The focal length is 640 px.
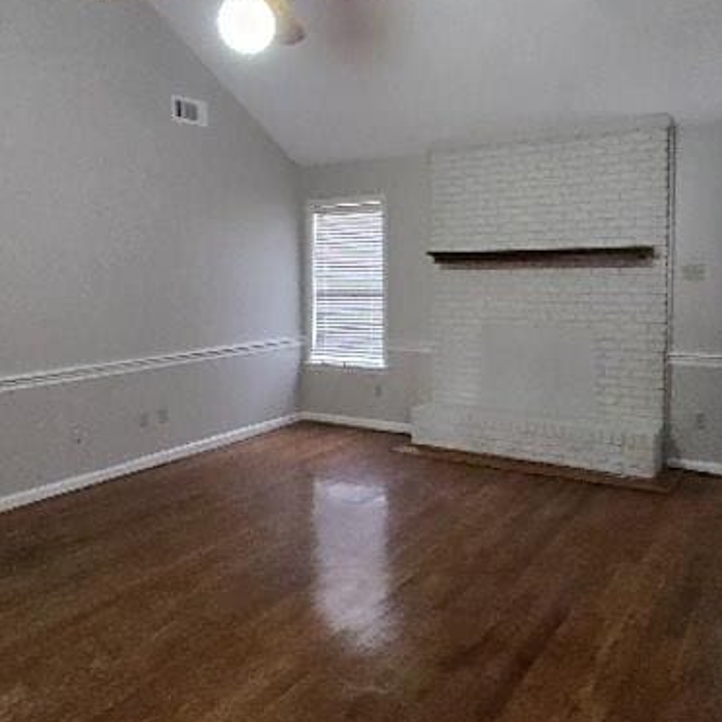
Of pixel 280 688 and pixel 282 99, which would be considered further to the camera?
pixel 282 99

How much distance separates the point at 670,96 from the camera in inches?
163

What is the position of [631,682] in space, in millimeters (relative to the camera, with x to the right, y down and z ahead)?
(957, 1112, 2309)

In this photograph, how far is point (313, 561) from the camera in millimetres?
3345

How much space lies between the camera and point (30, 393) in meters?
4.21

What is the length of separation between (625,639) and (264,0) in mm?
2813

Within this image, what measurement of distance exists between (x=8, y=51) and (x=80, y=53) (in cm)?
48

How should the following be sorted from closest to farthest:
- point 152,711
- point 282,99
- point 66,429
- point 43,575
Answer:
point 152,711
point 43,575
point 66,429
point 282,99

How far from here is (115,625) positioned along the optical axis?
9.23 ft

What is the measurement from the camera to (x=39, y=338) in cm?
422

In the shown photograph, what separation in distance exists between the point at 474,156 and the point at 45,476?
3.97 meters

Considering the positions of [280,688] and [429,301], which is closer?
[280,688]

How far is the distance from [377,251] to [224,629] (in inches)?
153

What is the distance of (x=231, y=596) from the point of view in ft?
9.90

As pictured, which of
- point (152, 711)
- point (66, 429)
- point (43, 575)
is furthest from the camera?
point (66, 429)

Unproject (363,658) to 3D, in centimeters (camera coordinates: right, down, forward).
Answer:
(2, 109, 251)

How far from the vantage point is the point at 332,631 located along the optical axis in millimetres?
2699

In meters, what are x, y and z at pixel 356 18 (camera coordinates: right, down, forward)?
(-0.03, -2.32, 4.11)

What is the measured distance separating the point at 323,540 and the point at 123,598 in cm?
102

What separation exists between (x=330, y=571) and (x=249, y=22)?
2448 millimetres

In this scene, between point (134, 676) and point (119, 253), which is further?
point (119, 253)

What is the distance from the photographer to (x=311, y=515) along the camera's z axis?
3978 mm

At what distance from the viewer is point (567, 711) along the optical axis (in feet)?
7.13
